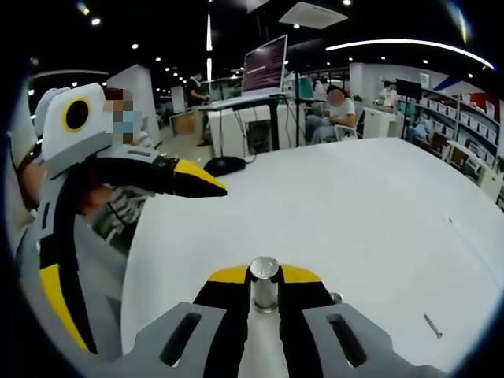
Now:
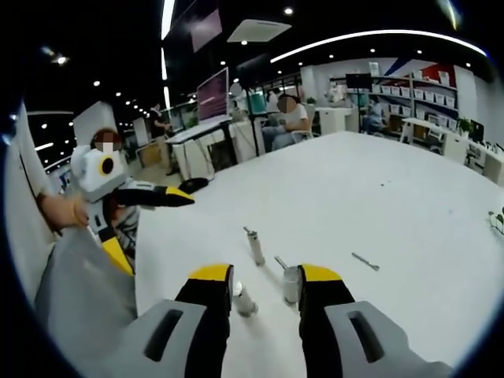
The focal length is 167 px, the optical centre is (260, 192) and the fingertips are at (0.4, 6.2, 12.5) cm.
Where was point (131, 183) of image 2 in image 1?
[120, 148]
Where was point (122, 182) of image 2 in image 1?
[105, 146]
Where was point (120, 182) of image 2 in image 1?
[101, 145]
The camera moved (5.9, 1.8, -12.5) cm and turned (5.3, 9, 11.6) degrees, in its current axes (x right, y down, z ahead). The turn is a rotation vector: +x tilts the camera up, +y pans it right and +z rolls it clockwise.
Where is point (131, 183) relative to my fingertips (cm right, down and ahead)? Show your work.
Same point in image 1: (120, 148)
Lens distortion: significant, but it mostly cancels in the depth
Corrected for the turn = (120, 148) rotated by (-5.3, -9, -11.6) degrees = (65, 194)
Disparity in x = 65 - 131 = -66 px
Pixels from centre = 65 - 260 = -195 px
Depth = (focal length * move right - pixels from centre * move ahead) / disparity = (167 * 5.9 - (-195) * (-12.5)) / (-66) = (985.3 - 2437.5) / (-66) = -1452.2 / (-66) = 22.0 cm
Right of the camera: about -21.6 cm
Down from the camera: about -1.5 cm
Offset = (right, down, depth) - fingertips = (-21.6, -1.5, 22.0) - (0.4, 6.2, 12.5) = (-22.0, -7.7, 9.5) cm
Between the fingers? no
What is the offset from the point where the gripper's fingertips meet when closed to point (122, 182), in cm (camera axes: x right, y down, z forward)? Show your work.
Same point in image 1: (105, 146)
Lens distortion: too large to triangulate
Estimated depth: about 19.9 cm
Right of the camera: about -22.0 cm
Down from the camera: about -1.6 cm
Offset = (right, down, depth) - fingertips = (-22.0, -1.6, 19.9) - (0.4, 6.2, 12.5) = (-22.4, -7.8, 7.4) cm
Between the fingers? no
